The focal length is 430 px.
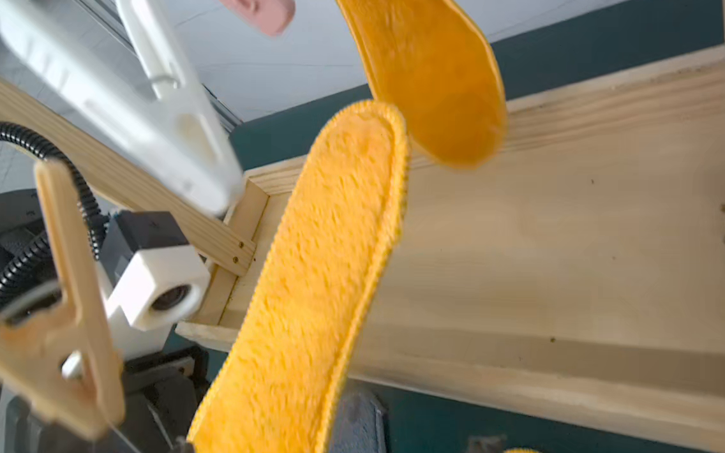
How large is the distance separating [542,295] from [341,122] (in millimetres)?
243

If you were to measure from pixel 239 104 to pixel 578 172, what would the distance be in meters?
0.665

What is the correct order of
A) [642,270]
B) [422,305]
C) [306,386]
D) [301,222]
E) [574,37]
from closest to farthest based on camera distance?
1. [306,386]
2. [301,222]
3. [642,270]
4. [422,305]
5. [574,37]

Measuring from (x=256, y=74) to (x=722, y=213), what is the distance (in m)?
0.670

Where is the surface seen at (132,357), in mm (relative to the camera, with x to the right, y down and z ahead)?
(-119, 63, 213)

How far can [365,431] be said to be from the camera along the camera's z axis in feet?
1.207

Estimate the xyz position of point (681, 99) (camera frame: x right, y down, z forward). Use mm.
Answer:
(242, -91, 351)

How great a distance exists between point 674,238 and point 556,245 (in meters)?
0.075

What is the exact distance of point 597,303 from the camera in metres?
0.326

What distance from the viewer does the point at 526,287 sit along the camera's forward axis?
0.360 meters

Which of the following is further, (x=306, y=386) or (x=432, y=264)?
(x=432, y=264)

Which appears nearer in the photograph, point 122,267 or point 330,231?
point 330,231

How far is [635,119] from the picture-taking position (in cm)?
37.8

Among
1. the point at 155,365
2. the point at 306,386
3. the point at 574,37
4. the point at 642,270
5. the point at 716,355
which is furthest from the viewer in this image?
the point at 574,37

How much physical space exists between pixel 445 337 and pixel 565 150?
192 millimetres

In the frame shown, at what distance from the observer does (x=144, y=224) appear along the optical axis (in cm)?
20.0

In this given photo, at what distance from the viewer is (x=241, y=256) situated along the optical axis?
58.4cm

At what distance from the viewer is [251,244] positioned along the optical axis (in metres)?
0.596

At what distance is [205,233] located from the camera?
54.2 centimetres

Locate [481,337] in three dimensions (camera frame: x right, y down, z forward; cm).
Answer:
(9.5, 8.4, 35.9)

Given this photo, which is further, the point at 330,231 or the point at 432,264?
the point at 432,264

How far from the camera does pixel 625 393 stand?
254 millimetres

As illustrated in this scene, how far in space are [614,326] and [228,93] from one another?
75.4cm
